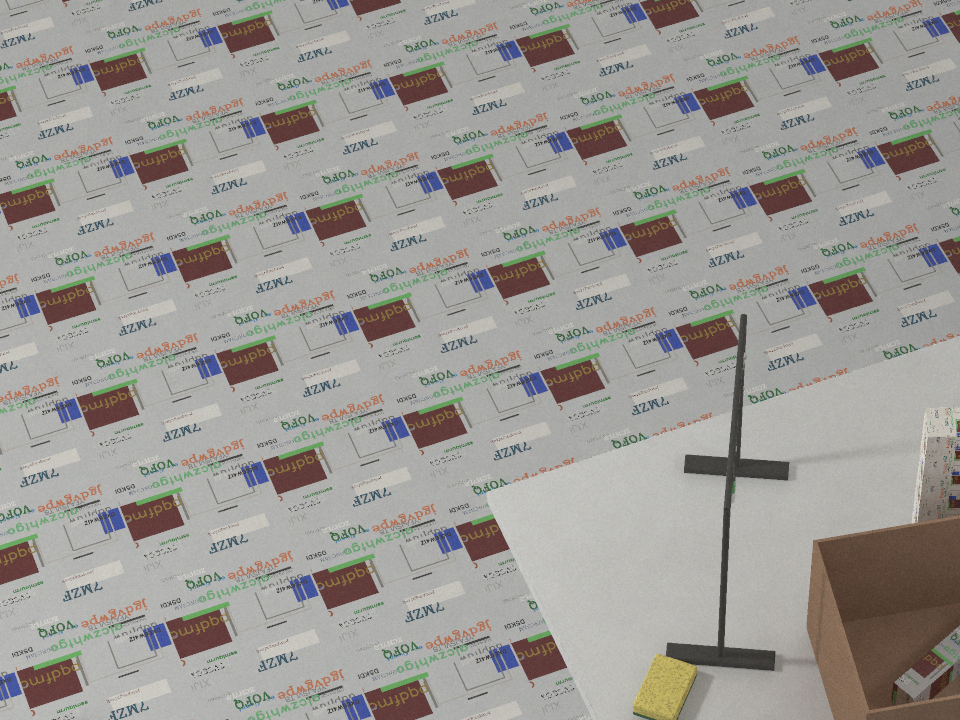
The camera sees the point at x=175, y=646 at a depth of 5.96 meters.
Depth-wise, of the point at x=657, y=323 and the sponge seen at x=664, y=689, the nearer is the sponge seen at x=664, y=689.
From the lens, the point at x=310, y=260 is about 6.53 meters away.
